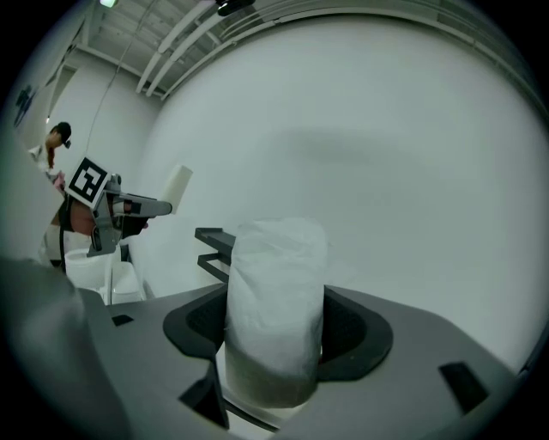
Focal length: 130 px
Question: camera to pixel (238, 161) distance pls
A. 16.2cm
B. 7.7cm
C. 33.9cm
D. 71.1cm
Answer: C.

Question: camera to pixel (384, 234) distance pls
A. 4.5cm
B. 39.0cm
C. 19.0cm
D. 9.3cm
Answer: C.

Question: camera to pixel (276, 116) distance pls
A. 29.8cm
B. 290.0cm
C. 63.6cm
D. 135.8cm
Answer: A.

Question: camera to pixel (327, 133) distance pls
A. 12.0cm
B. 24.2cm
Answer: B.

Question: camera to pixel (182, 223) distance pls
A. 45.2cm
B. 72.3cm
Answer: A.

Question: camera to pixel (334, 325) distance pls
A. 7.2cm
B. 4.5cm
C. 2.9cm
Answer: A.

